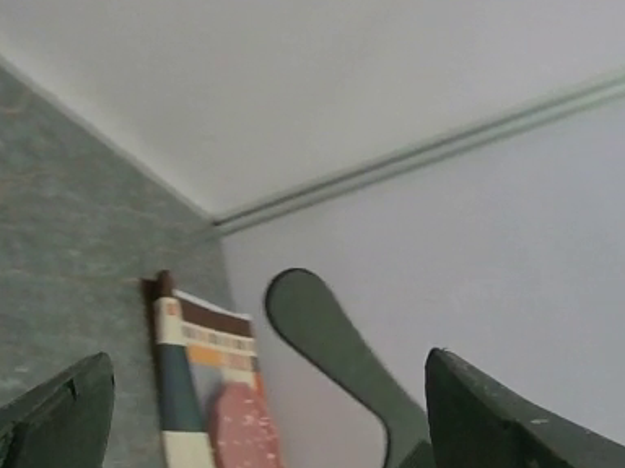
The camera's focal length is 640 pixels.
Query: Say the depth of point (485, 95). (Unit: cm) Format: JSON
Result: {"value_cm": 88.9}
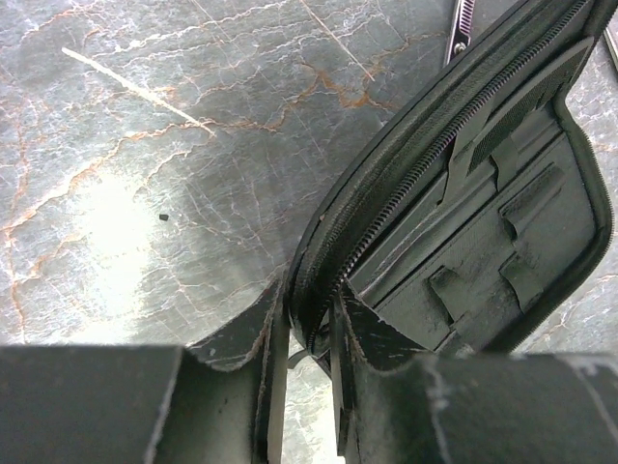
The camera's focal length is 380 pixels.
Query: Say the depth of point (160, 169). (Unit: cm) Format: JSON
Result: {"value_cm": 17.8}
